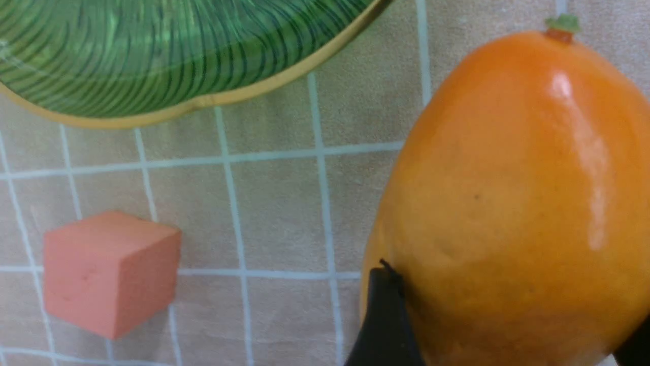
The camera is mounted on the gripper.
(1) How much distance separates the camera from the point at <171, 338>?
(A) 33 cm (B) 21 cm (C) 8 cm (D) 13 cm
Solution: (B) 21 cm
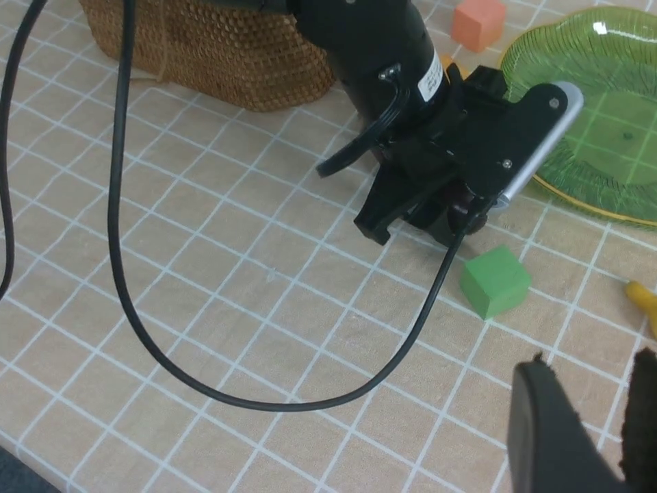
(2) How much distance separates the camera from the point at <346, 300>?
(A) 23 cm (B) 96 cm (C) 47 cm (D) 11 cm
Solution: (C) 47 cm
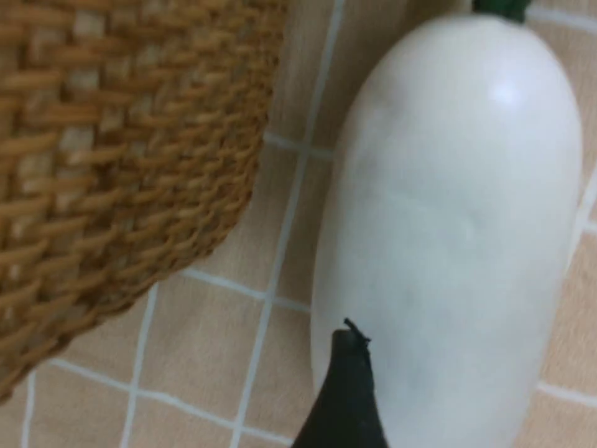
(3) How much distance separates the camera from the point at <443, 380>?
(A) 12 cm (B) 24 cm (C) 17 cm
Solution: (A) 12 cm
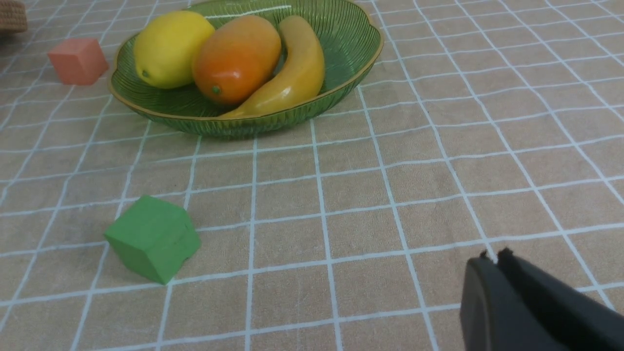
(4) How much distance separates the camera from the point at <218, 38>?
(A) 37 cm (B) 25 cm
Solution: (A) 37 cm
